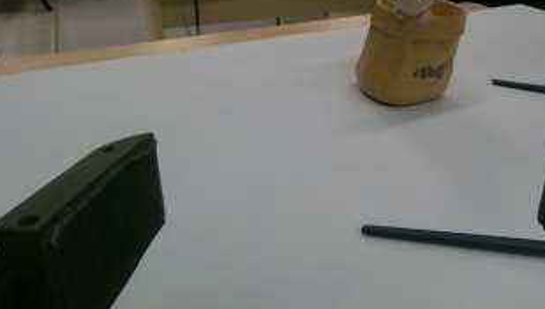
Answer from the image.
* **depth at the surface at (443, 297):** 173 mm
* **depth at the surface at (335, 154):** 267 mm
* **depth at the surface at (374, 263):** 190 mm
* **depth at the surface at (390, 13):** 289 mm
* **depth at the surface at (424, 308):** 169 mm
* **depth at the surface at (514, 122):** 303 mm
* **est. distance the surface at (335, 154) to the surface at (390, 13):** 122 mm
